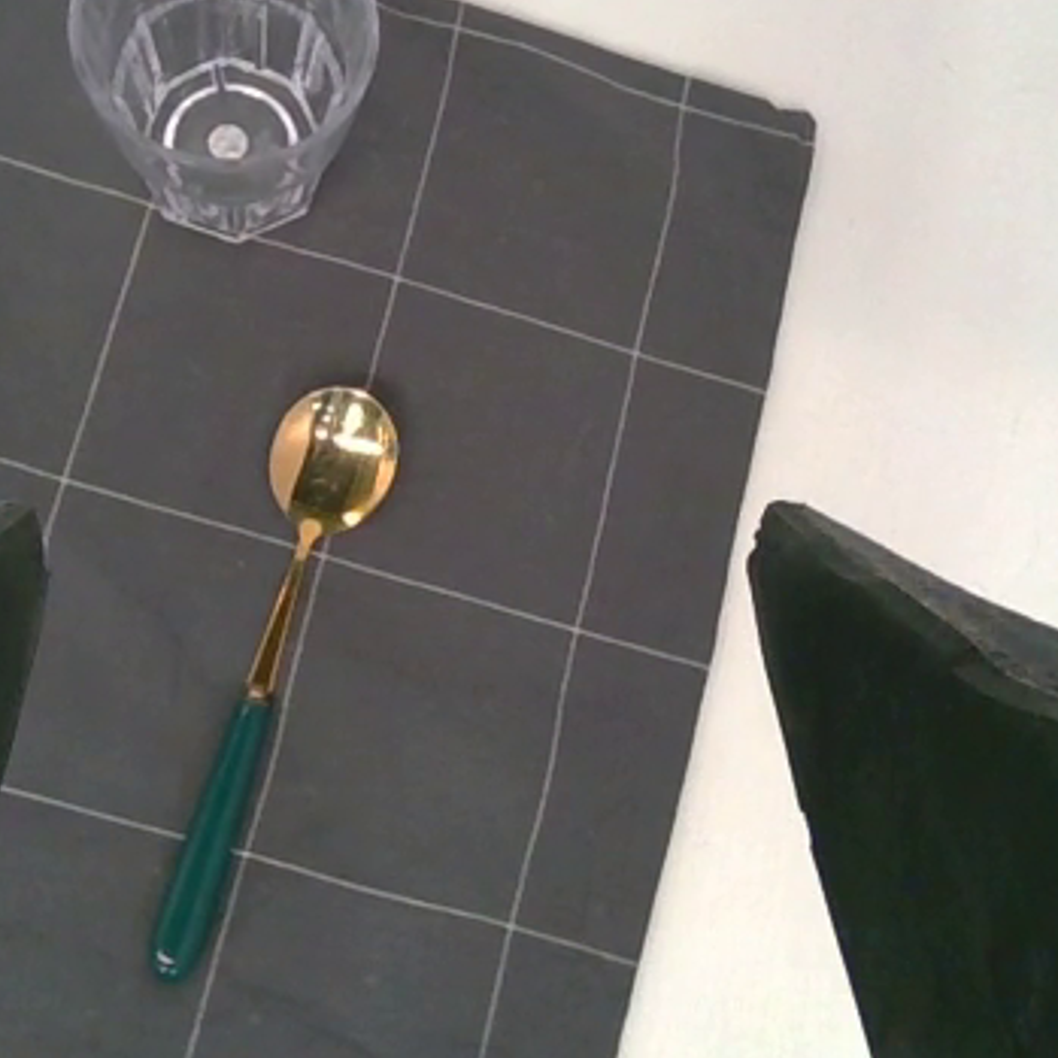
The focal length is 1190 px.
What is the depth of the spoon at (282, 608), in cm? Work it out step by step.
Actual size ≈ 18.6 cm
Edges: (161, 975), (356, 388)
Apparent size = sqrt((356 - 161)^2 + (975 - 388)^2) = 619 px
Depth = focal length * actual size / apparent size = 1190 * 18.6 / 619 = 35.8 cm
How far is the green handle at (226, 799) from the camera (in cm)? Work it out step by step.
Actual size ≈ 8.5 cm
Edges: (166, 980), (259, 701)
Apparent size = sqrt((259 - 166)^2 + (980 - 701)^2) = 294 px
Depth = focal length * actual size / apparent size = 1190 * 8.5 / 294 = 34.4 cm
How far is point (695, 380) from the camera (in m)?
0.413
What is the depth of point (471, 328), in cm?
40.6
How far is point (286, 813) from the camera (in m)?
0.368
